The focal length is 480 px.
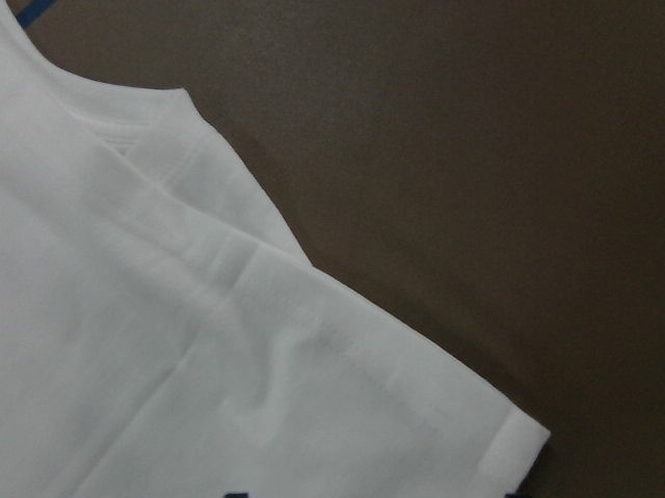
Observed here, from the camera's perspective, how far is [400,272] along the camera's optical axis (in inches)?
7.38

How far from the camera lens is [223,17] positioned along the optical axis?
0.221 meters

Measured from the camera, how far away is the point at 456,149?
193 mm

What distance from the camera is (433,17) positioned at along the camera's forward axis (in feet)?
0.673

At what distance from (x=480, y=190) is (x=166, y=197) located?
131 mm

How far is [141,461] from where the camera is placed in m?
0.188

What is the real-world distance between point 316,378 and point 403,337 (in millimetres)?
37

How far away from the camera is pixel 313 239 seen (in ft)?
0.640

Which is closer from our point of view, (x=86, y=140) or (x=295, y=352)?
(x=295, y=352)

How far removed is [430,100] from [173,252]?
125 millimetres

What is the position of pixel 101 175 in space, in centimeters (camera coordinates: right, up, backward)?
(-10.2, 3.1, -21.1)

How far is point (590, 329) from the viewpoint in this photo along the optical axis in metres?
0.173

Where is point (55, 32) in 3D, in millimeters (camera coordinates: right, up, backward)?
(-136, 105, -233)

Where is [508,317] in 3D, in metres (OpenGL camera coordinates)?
(0.065, -0.026, -0.178)

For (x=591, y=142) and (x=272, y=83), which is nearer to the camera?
(x=591, y=142)

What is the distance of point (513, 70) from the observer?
19.5cm

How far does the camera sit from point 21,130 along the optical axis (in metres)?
0.218

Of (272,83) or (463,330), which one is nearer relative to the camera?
(463,330)

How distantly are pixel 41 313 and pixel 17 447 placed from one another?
55 millimetres

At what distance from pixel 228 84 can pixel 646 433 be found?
212 mm

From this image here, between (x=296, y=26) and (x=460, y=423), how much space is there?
179mm
